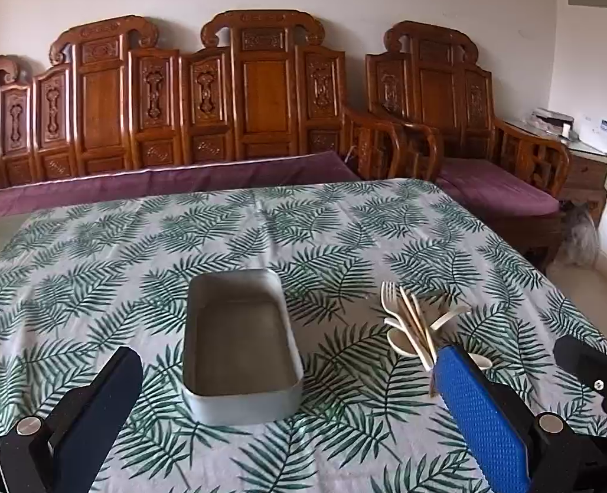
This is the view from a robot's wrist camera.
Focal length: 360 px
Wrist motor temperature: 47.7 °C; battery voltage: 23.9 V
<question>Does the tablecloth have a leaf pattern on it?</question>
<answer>Yes, it does.</answer>
<question>In this image, is the spot at pixel <342, 198> over 60 centimetres away from the camera? Write 1 for yes and 0 for no.</question>
<answer>1</answer>
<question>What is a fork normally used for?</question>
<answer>A fork is normally used for picking up food and eating it.</answer>
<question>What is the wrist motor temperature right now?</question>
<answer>The wrist motor temperature is 47.7 °C.</answer>
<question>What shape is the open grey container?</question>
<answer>It is a rectangle with rounded corners.</answer>
